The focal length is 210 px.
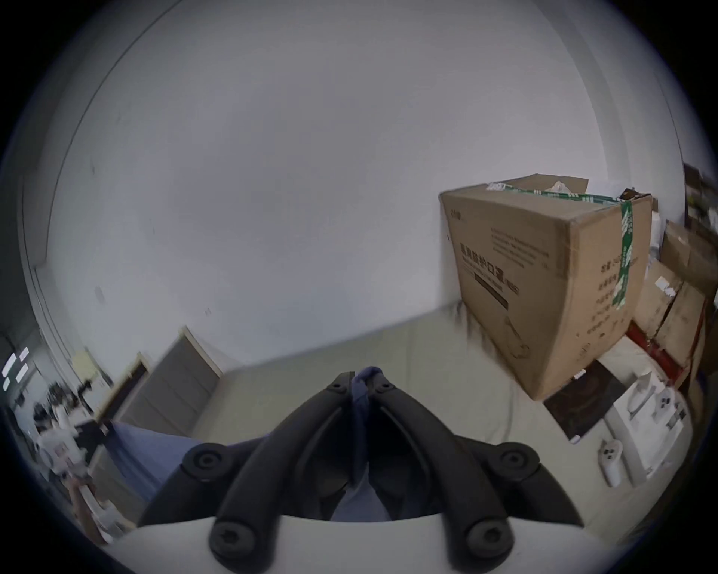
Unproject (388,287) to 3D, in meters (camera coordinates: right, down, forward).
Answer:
(0.128, -0.001, 0.907)

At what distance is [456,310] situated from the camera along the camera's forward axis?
0.882 meters

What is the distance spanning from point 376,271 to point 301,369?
0.562 meters

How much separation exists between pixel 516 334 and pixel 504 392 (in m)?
0.173

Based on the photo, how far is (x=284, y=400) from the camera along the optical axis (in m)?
0.770

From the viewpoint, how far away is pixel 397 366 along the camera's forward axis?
2.446ft

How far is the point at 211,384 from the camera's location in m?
0.991

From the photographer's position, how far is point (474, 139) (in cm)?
62.5

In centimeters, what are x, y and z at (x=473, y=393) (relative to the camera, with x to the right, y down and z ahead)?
(34.1, 31.5, 52.0)

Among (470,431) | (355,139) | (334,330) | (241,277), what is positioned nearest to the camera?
(470,431)

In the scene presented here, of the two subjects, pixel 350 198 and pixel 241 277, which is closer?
pixel 350 198

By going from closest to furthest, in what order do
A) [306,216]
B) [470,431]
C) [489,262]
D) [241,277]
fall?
[470,431]
[489,262]
[306,216]
[241,277]

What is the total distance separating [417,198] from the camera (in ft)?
2.450

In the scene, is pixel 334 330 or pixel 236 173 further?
pixel 334 330

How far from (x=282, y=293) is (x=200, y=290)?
474 millimetres

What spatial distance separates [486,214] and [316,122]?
65.0cm

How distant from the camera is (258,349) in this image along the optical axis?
105.3 cm

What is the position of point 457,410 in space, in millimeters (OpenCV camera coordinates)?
(281, 350, 497)

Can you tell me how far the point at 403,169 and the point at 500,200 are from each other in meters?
0.402

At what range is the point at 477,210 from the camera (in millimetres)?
518

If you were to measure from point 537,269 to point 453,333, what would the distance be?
49.4 centimetres

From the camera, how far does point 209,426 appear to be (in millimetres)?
718

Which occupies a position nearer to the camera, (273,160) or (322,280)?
(273,160)
